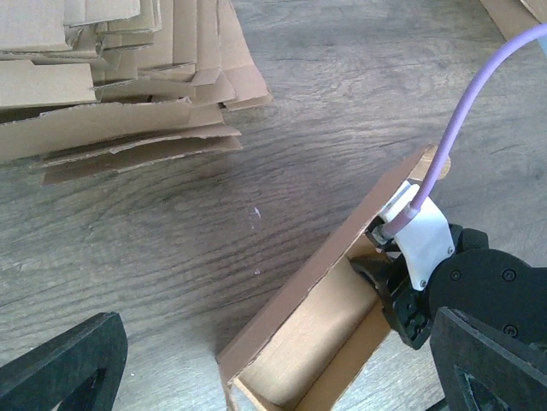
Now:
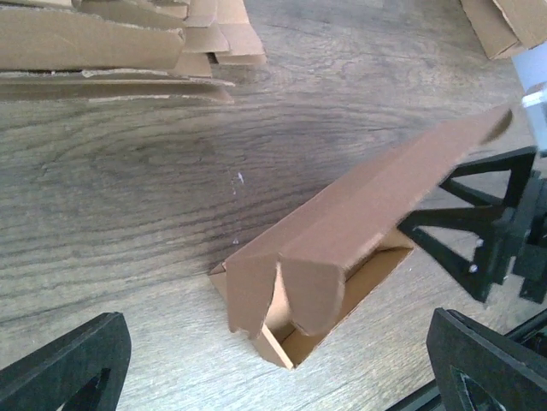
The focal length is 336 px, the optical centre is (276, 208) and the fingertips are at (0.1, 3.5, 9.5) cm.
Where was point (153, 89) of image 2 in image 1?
[170, 149]
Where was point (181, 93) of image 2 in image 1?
[194, 150]
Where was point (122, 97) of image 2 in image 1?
[145, 163]
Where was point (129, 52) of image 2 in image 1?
[147, 120]
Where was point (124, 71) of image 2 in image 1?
[143, 143]
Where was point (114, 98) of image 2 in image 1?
[138, 165]
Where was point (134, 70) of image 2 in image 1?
[152, 140]
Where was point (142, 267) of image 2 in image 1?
[177, 304]
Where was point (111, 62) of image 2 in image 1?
[133, 130]
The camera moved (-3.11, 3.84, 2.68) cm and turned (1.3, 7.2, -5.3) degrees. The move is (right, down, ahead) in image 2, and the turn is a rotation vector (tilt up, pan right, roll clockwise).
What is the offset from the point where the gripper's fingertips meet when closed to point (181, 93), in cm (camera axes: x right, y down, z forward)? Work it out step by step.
In image 1: (194, 150)
Lens distortion: small
With the camera's turn undone = (194, 150) rotated by (-1.3, -7.2, 5.3) degrees = (154, 146)
Parallax in y = 146 - 93 = 53 px
Pixels from centre = 146 - 208 = -62 px
Depth = (focal length × move down - pixels from centre × move ahead) / parallax = (336 × 3.84 - (-62) × 2.68) / 53 = (1290.24 - (-166.16)) / 53 = 1456.4 / 53 = 27.5 cm
Right of the camera = (x - centre x) × depth / focal length = (181 - 276) × 27.5 / 336 = -7.8 cm
Down from the camera = (y - centre y) × depth / focal length = (93 - 208) × 27.5 / 336 = -9.4 cm
Offset = (right, down, depth) - fingertips = (-7.8, -9.4, 27.5) - (0.1, 3.5, 9.5) = (-7.9, -12.9, 18.0) cm
Between the fingers? no
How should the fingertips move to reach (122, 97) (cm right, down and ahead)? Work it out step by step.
In image 1: (145, 163)
Lens distortion: small
With the camera's turn undone = (145, 163) rotated by (-1.3, -7.2, 5.3) degrees = (99, 154)
Parallax in y = 154 - 97 = 57 px
Pixels from centre = 154 - 208 = -54 px
Depth = (focal length × move down - pixels from centre × move ahead) / parallax = (336 × 3.84 - (-54) × 2.68) / 57 = (1290.24 - (-144.72)) / 57 = 1434.96 / 57 = 25.2 cm
Right of the camera ≈ -11.7 cm
Down from the camera ≈ -8.5 cm
Offset = (right, down, depth) - fingertips = (-11.7, -8.5, 25.2) - (0.1, 3.5, 9.5) = (-11.8, -12.0, 15.7) cm
Between the fingers? no
